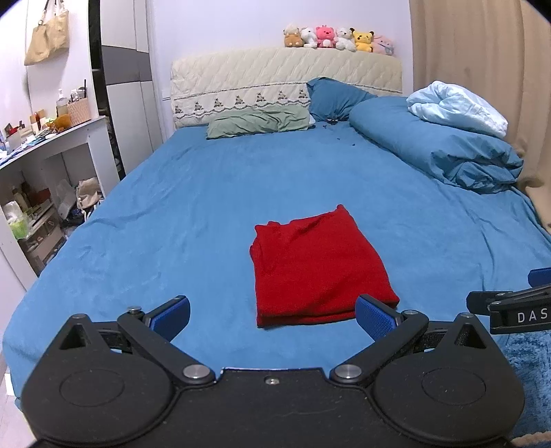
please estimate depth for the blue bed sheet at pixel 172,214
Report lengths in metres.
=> 0.657 m or so.
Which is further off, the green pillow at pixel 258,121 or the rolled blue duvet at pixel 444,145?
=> The green pillow is further away.
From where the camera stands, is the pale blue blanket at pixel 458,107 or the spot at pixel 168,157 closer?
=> The pale blue blanket at pixel 458,107 is nearer.
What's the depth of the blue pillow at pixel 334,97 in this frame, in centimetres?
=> Depth: 151.0 cm.
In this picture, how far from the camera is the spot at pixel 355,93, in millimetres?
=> 1500 mm from the camera.
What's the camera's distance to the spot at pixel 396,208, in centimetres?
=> 60.6 cm.
